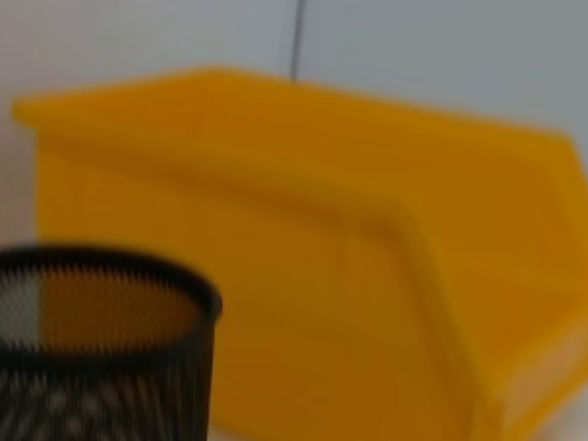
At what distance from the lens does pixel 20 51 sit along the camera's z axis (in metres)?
0.552

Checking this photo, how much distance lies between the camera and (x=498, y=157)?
50.0 cm

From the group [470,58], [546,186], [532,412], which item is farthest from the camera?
[470,58]

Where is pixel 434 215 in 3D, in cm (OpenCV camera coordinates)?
(6.1, -0.2, 52.0)

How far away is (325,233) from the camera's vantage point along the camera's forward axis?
0.404m

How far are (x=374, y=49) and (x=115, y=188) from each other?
430 millimetres

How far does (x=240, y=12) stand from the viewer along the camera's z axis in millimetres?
771

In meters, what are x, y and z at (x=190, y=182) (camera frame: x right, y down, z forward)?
(-0.038, -0.014, 0.429)

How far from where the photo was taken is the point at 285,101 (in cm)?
54.9

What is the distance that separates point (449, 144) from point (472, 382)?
0.153 m

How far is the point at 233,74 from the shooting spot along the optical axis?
0.562 meters

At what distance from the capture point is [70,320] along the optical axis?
357mm

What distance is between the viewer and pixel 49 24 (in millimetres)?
570

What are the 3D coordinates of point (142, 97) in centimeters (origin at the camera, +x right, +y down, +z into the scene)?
(-6.8, -5.5, 52.6)

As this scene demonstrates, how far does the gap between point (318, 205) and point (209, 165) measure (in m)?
0.045

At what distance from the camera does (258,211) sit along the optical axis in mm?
417

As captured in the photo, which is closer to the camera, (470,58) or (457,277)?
(457,277)

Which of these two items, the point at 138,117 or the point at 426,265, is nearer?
the point at 426,265

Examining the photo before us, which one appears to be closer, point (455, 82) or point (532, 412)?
point (532, 412)

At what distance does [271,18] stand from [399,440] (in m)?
0.466

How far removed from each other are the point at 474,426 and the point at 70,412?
153 mm

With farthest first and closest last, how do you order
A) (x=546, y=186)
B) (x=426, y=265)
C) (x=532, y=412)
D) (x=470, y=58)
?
(x=470, y=58) → (x=546, y=186) → (x=532, y=412) → (x=426, y=265)

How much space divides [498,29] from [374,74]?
9.2 cm
